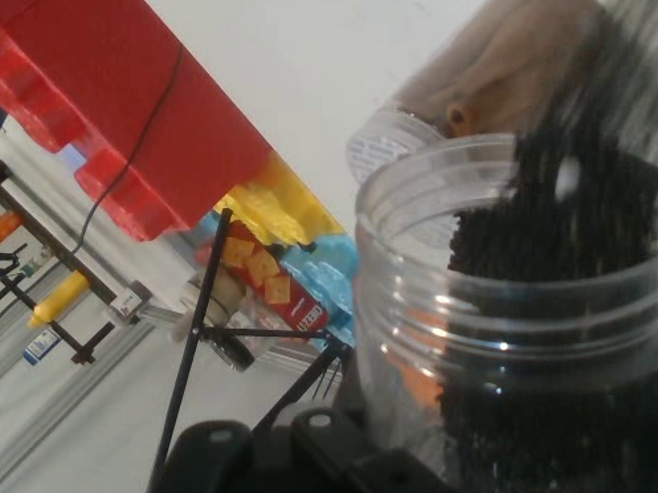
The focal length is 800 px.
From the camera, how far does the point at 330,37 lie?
522 mm

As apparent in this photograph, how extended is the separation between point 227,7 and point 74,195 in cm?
115.4

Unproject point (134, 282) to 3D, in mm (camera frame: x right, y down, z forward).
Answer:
(-462, 86, 1921)

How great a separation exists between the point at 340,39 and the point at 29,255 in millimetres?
1790

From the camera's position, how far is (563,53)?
13.71 inches

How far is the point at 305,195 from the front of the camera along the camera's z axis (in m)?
1.00

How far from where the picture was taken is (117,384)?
8.048 ft

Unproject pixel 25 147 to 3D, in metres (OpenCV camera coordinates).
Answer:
(-0.606, -0.198, 1.626)

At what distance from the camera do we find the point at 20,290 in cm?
202.4

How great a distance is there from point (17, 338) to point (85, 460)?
2.565 ft

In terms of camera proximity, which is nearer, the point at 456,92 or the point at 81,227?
the point at 456,92

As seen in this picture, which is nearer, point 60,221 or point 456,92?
point 456,92

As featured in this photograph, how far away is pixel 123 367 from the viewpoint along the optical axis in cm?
252.8

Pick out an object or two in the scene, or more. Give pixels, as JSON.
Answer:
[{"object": "jar", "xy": [520, 330]}]

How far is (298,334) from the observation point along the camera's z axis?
1.14m

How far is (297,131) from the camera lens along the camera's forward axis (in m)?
0.66

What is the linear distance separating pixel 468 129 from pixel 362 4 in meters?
0.18

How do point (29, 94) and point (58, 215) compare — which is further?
point (58, 215)
